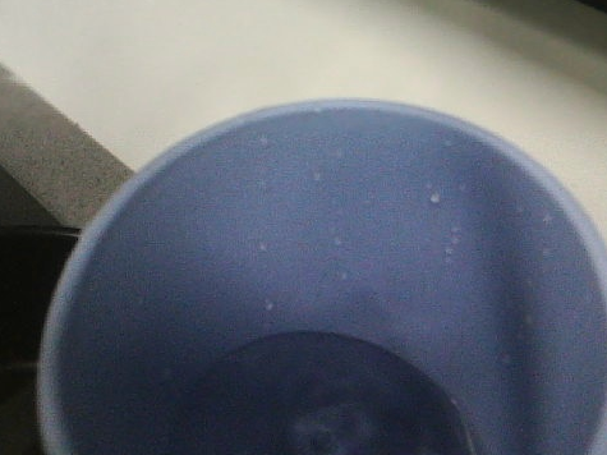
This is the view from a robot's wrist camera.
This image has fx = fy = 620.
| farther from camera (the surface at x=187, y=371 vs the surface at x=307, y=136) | The surface at x=307, y=136. |
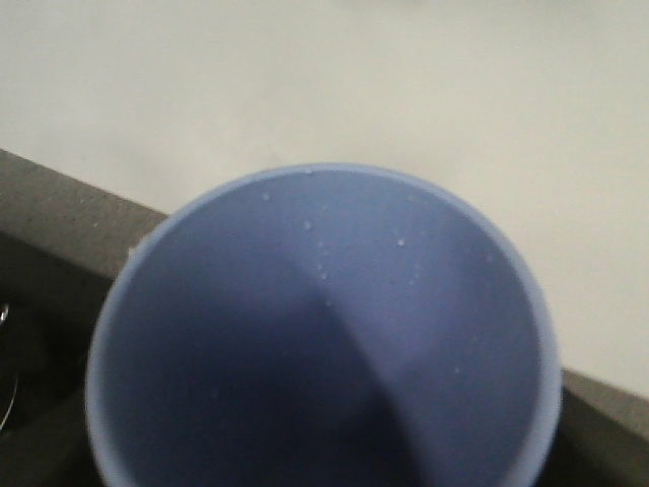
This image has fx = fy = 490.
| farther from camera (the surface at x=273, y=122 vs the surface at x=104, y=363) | The surface at x=273, y=122. |
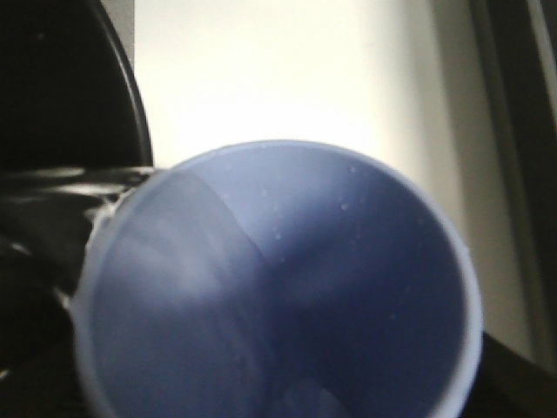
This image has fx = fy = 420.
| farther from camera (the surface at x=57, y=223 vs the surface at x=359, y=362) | The surface at x=57, y=223. |
